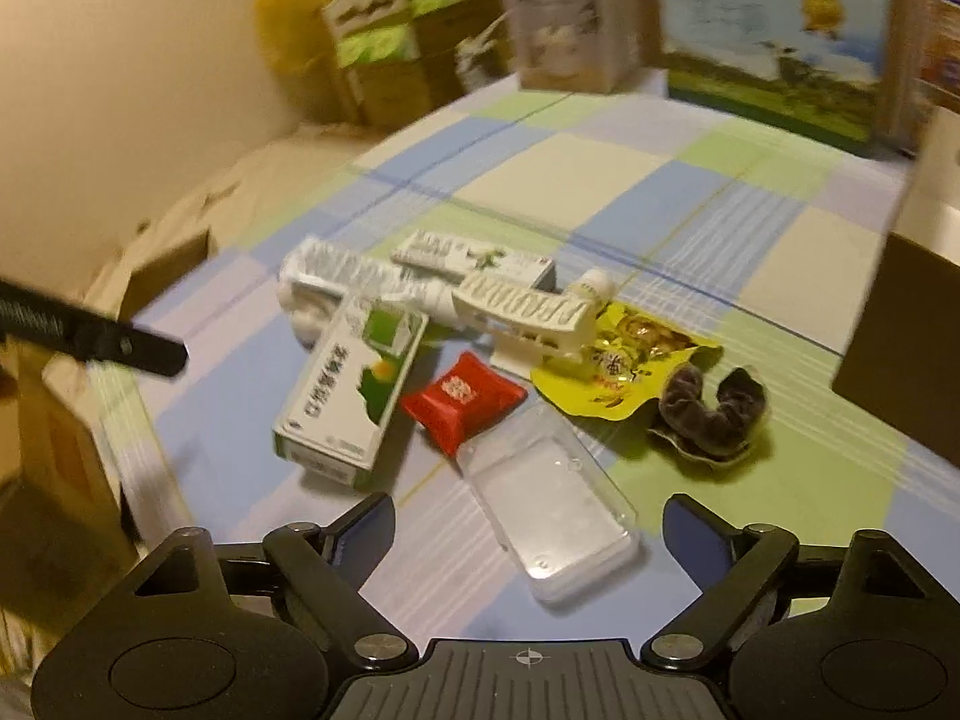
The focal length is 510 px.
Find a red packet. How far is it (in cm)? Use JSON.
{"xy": [470, 395], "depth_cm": 27.8}
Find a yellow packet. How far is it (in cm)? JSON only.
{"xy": [636, 349], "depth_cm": 28.7}
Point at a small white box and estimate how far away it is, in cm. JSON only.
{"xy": [568, 11], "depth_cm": 51.8}
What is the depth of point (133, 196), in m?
1.27
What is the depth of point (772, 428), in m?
0.26
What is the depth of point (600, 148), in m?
0.50
